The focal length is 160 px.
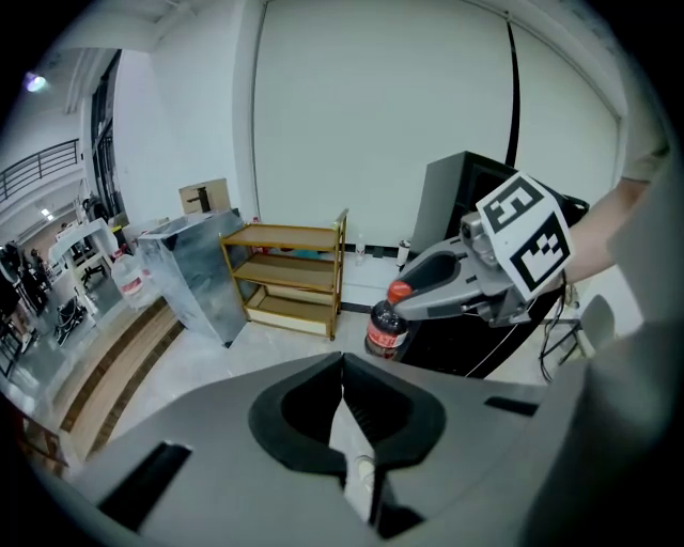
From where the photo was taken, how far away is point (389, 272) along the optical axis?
117.6 cm

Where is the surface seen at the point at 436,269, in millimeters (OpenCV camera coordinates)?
(127, -5, 201)

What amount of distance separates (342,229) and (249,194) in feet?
2.409

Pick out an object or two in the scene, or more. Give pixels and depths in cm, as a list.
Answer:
- bottle (387, 326): 19.7 cm
- fridge (454, 197): 29.6 cm

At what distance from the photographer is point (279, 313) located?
1.050m

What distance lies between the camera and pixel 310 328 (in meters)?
1.063

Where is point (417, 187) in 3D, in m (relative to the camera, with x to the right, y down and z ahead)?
(0.487, -0.564, 0.930)

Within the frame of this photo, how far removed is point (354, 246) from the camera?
1.303 metres

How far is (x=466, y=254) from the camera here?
0.159 m

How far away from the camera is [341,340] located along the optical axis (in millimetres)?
1117

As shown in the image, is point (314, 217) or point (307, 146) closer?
point (307, 146)

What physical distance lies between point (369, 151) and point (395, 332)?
1066mm

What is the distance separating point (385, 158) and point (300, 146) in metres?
0.550

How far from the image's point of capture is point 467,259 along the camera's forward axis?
151mm

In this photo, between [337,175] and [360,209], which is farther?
[360,209]

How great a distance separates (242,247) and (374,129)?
1.166 m

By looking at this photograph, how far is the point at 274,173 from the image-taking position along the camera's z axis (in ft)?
3.248
